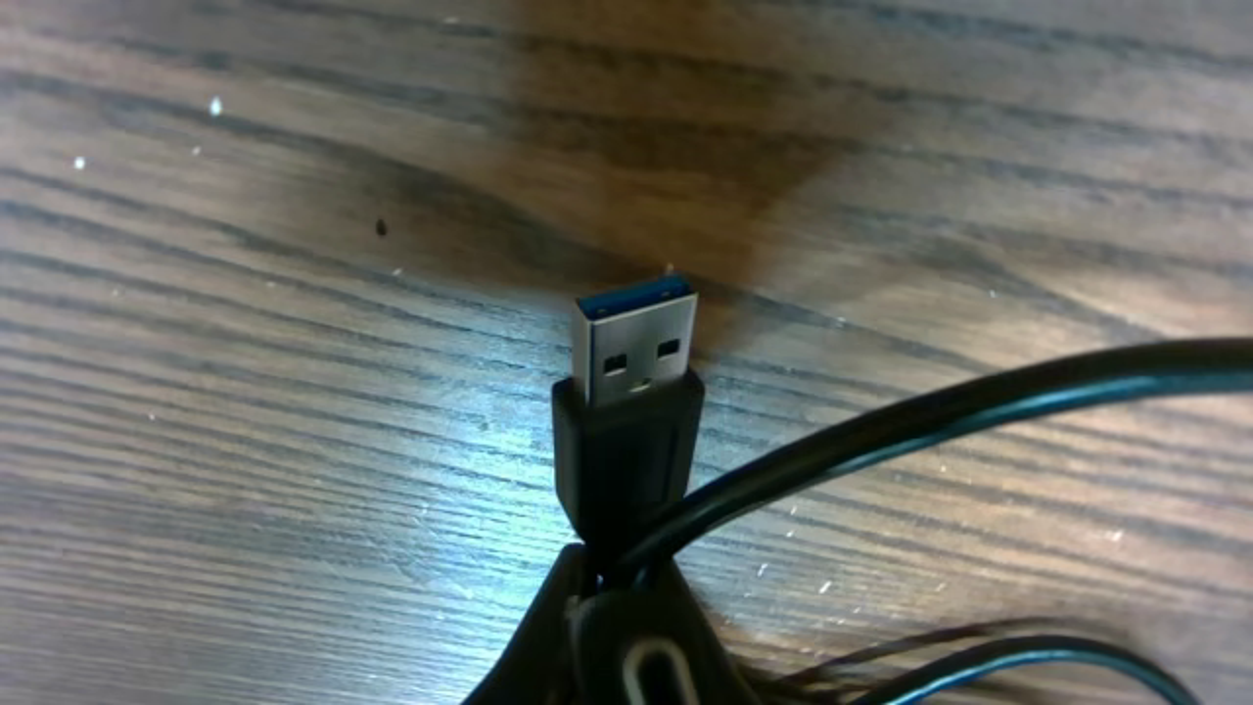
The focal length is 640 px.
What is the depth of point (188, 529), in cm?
11.0
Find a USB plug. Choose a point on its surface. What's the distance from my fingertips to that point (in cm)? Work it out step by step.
Where the fingertips would meet: at (622, 579), depth ≈ 9.5 cm
USB plug: at (635, 363), depth ≈ 7.8 cm
Ahead = object depth − fingertip depth = 7.8 − 9.5 = -1.7 cm
Right of the fingertips ≈ 0.2 cm
Down from the fingertips ≈ -3.3 cm
Straight-line distance = √(ahead² + right² + down²) = √((-1.7)² + 0.2² + (-3.3)²) = 3.7 cm
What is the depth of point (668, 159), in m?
0.07
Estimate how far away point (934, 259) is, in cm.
8.0
